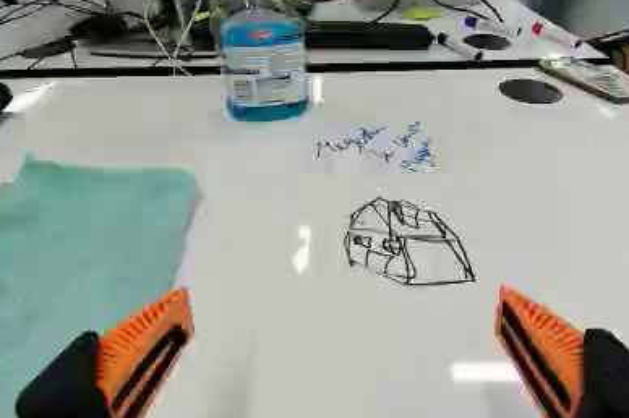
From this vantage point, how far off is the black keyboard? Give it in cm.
70.8
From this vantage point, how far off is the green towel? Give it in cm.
28.0
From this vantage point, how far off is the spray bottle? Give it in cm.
46.1
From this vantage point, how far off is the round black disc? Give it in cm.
58.4
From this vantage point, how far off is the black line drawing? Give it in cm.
33.8
